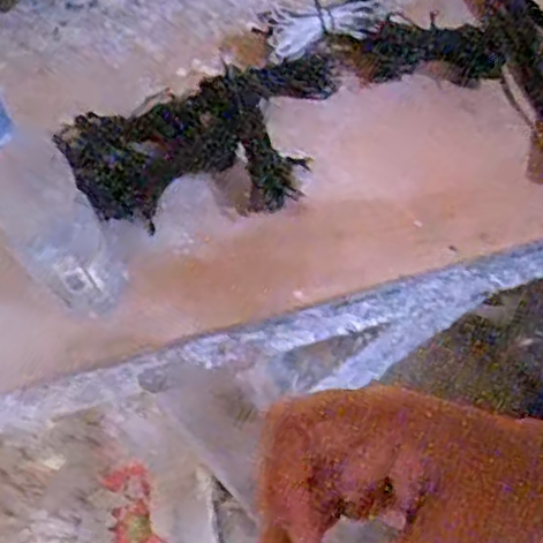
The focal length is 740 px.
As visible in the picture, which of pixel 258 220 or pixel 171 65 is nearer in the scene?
pixel 258 220

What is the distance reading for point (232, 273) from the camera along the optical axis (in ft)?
2.149

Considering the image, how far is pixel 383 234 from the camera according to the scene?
66.2 cm

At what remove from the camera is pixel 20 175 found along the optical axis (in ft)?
1.853

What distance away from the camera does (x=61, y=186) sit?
0.567 meters

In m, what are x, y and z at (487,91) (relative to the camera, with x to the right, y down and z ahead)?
(0.210, -0.176, 0.711)

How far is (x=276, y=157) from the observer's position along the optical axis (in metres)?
0.679

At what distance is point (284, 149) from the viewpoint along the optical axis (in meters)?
0.681

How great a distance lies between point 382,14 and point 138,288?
0.353 m

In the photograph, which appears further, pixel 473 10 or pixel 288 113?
pixel 473 10

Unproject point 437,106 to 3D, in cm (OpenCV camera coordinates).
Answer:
(16.3, -16.2, 71.7)

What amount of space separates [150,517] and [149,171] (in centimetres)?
83.8

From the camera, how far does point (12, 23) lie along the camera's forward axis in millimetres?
817

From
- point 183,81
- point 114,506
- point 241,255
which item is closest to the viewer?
point 241,255

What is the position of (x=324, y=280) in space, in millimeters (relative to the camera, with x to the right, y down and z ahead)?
(46, 8, 641)

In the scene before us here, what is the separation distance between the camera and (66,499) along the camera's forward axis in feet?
4.462

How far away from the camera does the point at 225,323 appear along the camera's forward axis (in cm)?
64.2

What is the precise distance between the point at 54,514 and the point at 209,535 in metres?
0.275

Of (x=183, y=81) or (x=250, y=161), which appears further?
(x=183, y=81)

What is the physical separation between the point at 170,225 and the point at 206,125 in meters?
0.096

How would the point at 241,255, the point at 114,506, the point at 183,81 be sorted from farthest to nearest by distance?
1. the point at 114,506
2. the point at 183,81
3. the point at 241,255

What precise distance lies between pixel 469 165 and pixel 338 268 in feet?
0.547

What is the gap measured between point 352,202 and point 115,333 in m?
0.237
